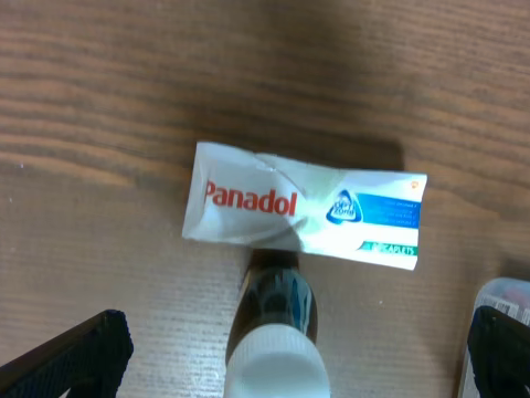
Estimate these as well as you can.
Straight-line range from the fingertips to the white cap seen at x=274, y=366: 12 mm.
